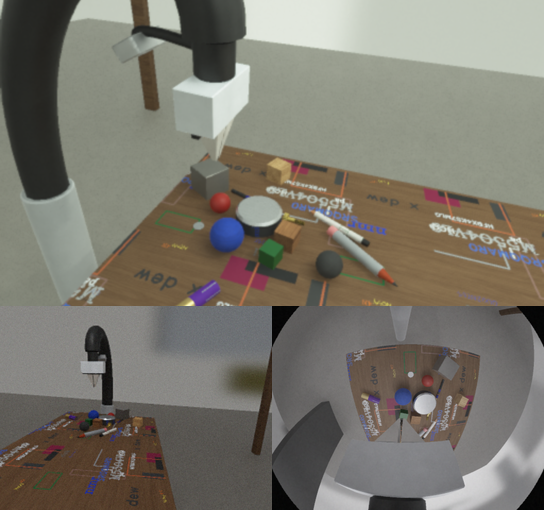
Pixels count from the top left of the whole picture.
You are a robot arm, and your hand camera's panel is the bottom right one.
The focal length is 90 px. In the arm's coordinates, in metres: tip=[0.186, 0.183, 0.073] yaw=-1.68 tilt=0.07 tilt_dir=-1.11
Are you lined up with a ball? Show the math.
Ball: at (402, 396)
Going straight down, the gripper lands at: (401, 395)
Error right in the image ≈ 0.004 m
Error up in the image ≈ -0.004 m
Image right, in the arm's axes = (cos(yaw), sin(yaw)) = (cos(-1.68), sin(-1.68)) = (-0.109, -0.994)
Image up, in the arm's axes = (-sin(yaw), cos(yaw)) = (0.994, -0.109)
Move = error right × image right + error up × image up = 0.004 × (-0.109, -0.994) + (-0.004) × (0.994, -0.109) = (-0.004, -0.004) m
Target = tip + move = (0.186, 0.183) + (-0.004, -0.004) = (0.182, 0.179) m
Length of the move = √((-0.004)² + (-0.004)²) = 0.006 m
Lined up (within 0.02 m)? 0.006 < 0.02, so yes
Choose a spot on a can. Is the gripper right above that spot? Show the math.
Can: at (424, 402)
Going straight down, the gripper lands at: (401, 395)
Error right in the image ≈ 0.076 m
Error up in the image ≈ -0.035 m
Image right, in the arm's axes = (cos(yaw), sin(yaw)) = (cos(-1.68), sin(-1.68)) = (-0.109, -0.994)
Image up, in the arm's axes = (-sin(yaw), cos(yaw)) = (0.994, -0.109)
Move = error right × image right + error up × image up = 0.076 × (-0.109, -0.994) + (-0.035) × (0.994, -0.109) = (-0.043, -0.072) m
Target = tip + move = (0.186, 0.183) + (-0.043, -0.072) = (0.143, 0.111) m
Length of the move = √((-0.043)² + (-0.072)²) = 0.084 m
Lined up (within 0.02 m)? 0.084 ≥ 0.02, so no
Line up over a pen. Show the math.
Pen: at (440, 389)
Going straight down, the gripper lands at: (401, 395)
Error right in the image ≈ 0.140 m
Error up in the image ≈ 0.005 m
Image right, in the arm's axes = (cos(yaw), sin(yaw)) = (cos(-1.68), sin(-1.68)) = (-0.109, -0.994)
Image up, in the arm's axes = (-sin(yaw), cos(yaw)) = (0.994, -0.109)
Move = error right × image right + error up × image up = 0.140 × (-0.109, -0.994) + 0.005 × (0.994, -0.109) = (-0.010, -0.140) m
Target = tip + move = (0.186, 0.183) + (-0.010, -0.140) = (0.176, 0.043) m
Length of the move = √((-0.010)² + (-0.140)²) = 0.140 m
Lined up to begin with (within 0.02 m)? 0.140 ≥ 0.02, so no
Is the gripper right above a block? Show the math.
Block: at (403, 414)
Going straight down, the gripper lands at: (401, 395)
Error right in the image ≈ 0.005 m
Error up in the image ≈ -0.082 m
Image right, in the arm's axes = (cos(yaw), sin(yaw)) = (cos(-1.68), sin(-1.68)) = (-0.109, -0.994)
Image up, in the arm's axes = (-sin(yaw), cos(yaw)) = (0.994, -0.109)
Move = error right × image right + error up × image up = 0.005 × (-0.109, -0.994) + (-0.082) × (0.994, -0.109) = (-0.082, 0.004) m
Target = tip + move = (0.186, 0.183) + (-0.082, 0.004) = (0.104, 0.187) m
Length of the move = √((-0.082)² + 0.004²) = 0.082 m
Lined up (within 0.02 m)? 0.082 ≥ 0.02, so no
